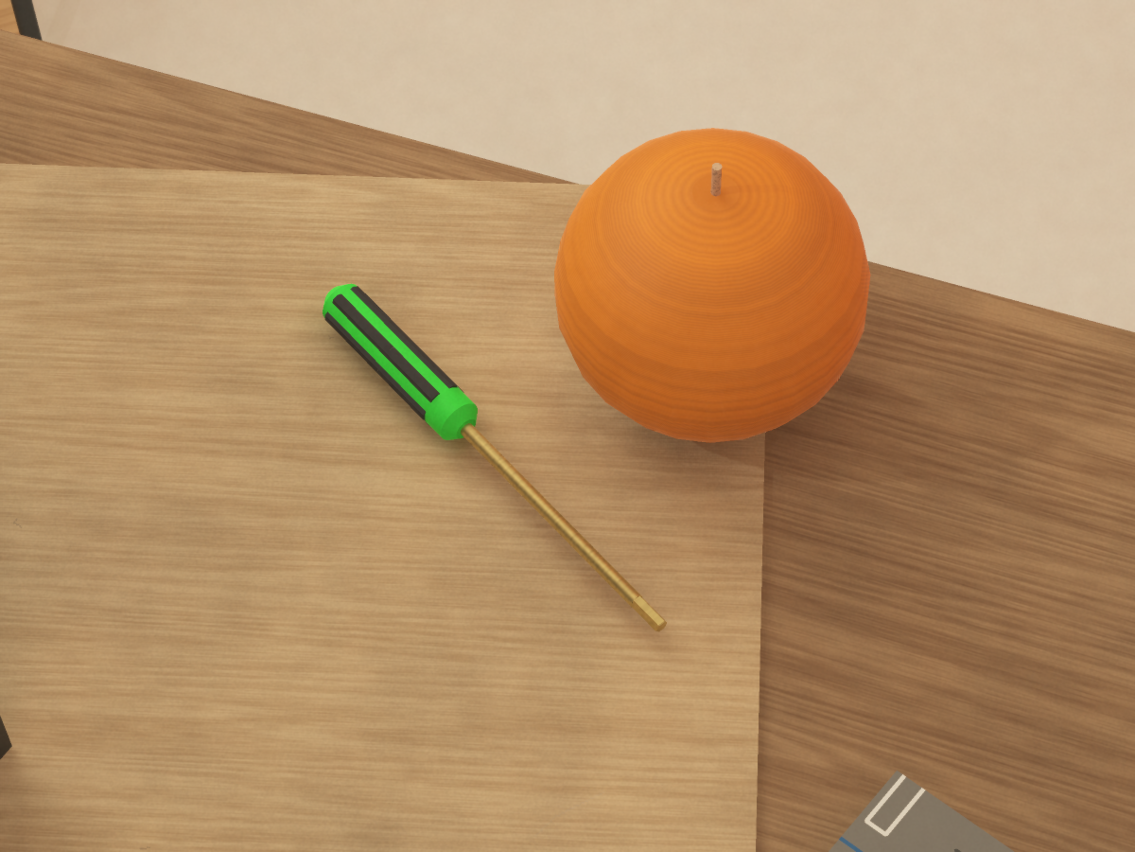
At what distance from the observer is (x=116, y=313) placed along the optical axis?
0.764m

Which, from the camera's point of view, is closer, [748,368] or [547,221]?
[748,368]

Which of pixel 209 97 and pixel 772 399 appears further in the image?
pixel 209 97

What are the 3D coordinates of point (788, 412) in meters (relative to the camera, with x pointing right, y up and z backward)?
(0.058, 0.004, -0.702)

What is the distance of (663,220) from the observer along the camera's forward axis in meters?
0.683

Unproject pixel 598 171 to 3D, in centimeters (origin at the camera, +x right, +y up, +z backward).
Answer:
(2.1, 17.7, -187.2)

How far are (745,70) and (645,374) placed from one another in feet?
4.140

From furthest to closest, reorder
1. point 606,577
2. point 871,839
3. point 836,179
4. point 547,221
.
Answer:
1. point 836,179
2. point 547,221
3. point 606,577
4. point 871,839

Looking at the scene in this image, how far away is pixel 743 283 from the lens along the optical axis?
67.7 cm

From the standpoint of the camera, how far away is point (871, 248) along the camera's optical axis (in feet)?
6.002

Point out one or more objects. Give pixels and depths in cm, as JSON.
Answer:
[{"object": "screwdriver", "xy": [452, 415], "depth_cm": 72.7}]

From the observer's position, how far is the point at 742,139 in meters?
0.703

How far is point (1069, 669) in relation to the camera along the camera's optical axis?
69.6 centimetres

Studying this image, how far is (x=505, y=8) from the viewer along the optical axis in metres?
1.962

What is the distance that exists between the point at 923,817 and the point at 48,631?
23.2 centimetres

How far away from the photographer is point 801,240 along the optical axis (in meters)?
0.684

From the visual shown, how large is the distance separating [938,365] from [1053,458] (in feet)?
0.140

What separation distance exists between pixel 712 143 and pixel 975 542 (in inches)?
5.04
